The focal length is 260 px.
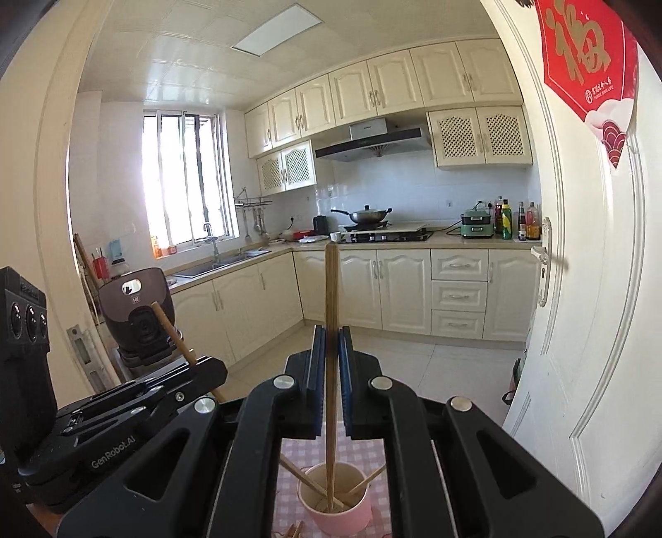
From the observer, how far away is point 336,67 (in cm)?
165.4

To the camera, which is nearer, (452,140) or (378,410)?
(378,410)

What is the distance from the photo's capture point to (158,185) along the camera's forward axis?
5.743ft

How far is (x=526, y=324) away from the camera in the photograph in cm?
133.6

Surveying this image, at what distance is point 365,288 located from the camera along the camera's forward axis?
197.2cm

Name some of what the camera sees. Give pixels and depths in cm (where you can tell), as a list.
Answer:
- pink cup (341, 507)
- checked tablecloth (289, 451): 36.4 cm

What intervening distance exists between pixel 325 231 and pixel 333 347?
8.108 feet

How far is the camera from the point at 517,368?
1.002 meters

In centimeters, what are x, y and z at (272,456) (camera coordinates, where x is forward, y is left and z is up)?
(5.0, 1.4, -4.7)

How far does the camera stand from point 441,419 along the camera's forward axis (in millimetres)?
65

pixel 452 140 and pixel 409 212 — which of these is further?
pixel 409 212

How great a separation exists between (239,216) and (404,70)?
201.6 cm

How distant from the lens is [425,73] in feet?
4.415

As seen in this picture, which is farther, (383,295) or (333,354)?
(383,295)

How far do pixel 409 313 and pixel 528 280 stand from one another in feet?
3.011

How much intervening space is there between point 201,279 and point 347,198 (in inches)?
61.09

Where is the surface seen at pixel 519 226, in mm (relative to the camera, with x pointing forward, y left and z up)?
(1343, -1264, 288)

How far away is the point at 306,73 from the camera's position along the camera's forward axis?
68.18 inches
